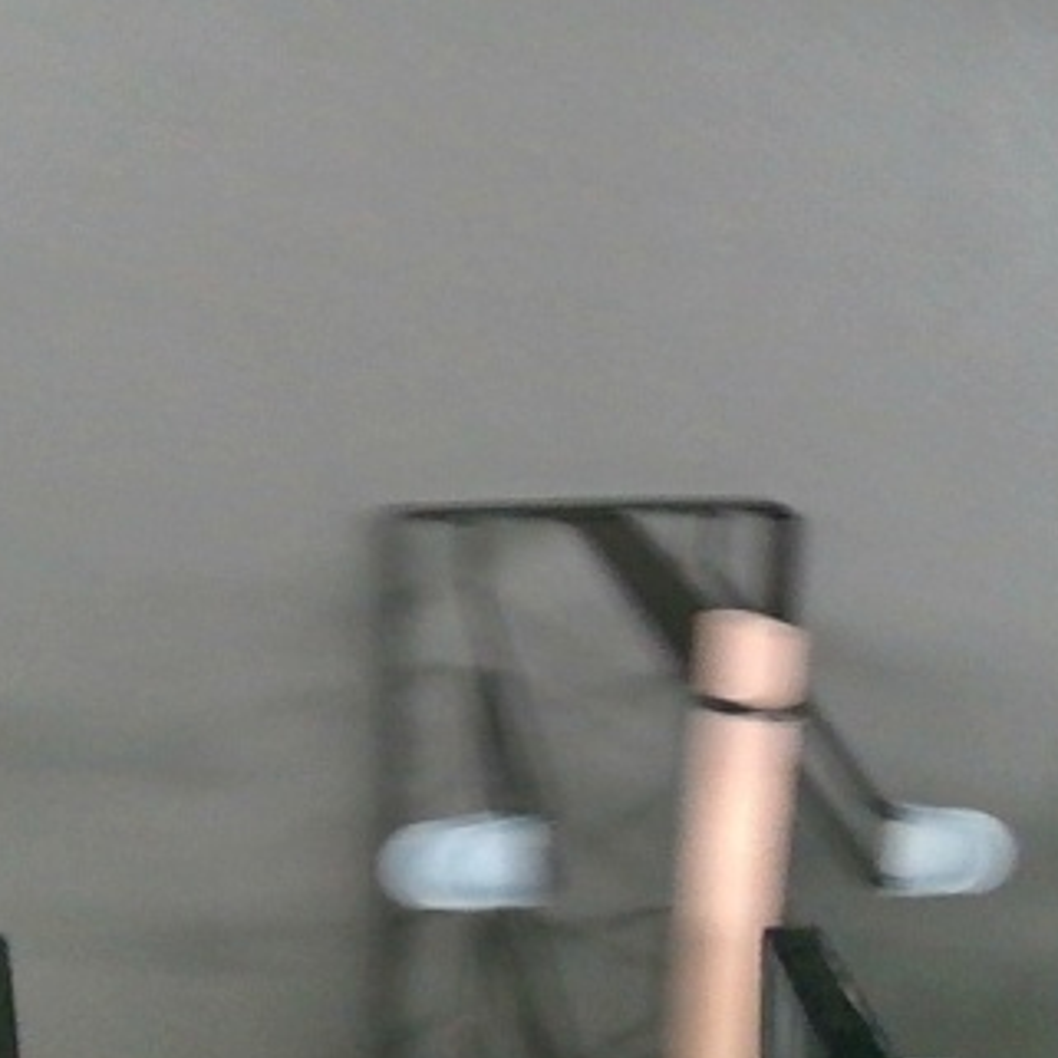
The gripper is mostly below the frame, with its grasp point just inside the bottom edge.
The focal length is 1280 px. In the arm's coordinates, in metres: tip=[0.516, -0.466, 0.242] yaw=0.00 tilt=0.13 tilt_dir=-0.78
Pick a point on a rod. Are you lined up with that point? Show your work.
Rod: pixel (733, 917)
Going straight down, the gripper lands at: (368, 587)
Gap right in the picture ~ 0.066 m
Gap up in the picture ~ -0.026 m
Picture right, in the arm's axes = (cos(yaw), sin(yaw)) = (cos(0.00), sin(0.00)) = (1.000, 0.000)
Picture up, in the arm's axes = (-sin(yaw), cos(yaw)) = (0.000, 1.000)
Move = gap right * picture right + gap up * picture up = 0.066 * (1.000, 0.000) + (-0.026) * (0.000, 1.000) = (0.066, -0.026) m
Goal = tip + move = (0.516, -0.466) + (0.066, -0.026) = (0.582, -0.492) m
Length of the move = sqrt(0.066**2 + (-0.026)**2) = 0.071 m
Lined up (within 0.02 m)? 0.071 >= 0.02, so no
